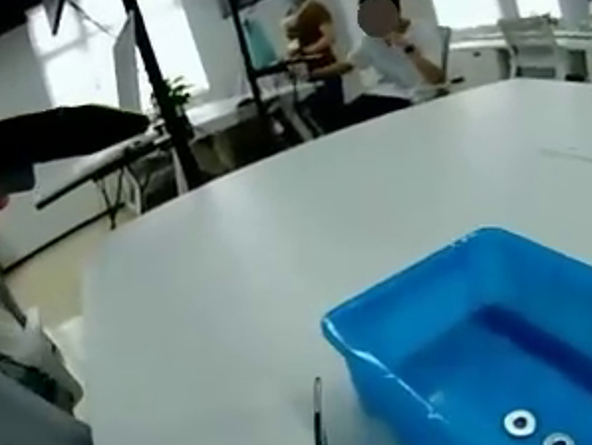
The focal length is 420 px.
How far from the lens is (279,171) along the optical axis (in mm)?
679

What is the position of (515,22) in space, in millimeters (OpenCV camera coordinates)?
(1488, -1467, 2421)

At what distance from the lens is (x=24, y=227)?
3.659 m

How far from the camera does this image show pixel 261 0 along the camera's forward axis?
1.749 meters

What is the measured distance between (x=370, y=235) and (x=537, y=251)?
0.194 meters

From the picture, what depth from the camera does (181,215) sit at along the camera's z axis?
0.616 m

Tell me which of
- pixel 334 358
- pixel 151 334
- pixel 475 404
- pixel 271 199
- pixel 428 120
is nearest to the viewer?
pixel 475 404

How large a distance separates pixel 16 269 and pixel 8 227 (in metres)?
0.451

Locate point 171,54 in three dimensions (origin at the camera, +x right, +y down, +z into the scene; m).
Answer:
(-1.281, -1.761, 3.970)

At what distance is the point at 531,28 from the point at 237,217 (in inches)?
110.27

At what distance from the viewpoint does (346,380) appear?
0.736ft

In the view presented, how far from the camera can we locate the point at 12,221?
3588 mm

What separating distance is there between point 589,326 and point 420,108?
0.776 metres

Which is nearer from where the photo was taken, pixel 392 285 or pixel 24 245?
pixel 392 285

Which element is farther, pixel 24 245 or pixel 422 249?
pixel 24 245

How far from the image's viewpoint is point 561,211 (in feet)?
1.062

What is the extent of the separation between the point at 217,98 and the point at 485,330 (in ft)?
14.354

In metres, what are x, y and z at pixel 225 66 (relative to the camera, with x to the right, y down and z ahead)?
(-0.755, -1.674, 4.217)

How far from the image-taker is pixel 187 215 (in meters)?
0.609

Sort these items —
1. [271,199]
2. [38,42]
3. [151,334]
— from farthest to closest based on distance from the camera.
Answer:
[38,42] → [271,199] → [151,334]

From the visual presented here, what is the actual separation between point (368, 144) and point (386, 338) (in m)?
0.520

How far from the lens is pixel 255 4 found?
1.773 metres
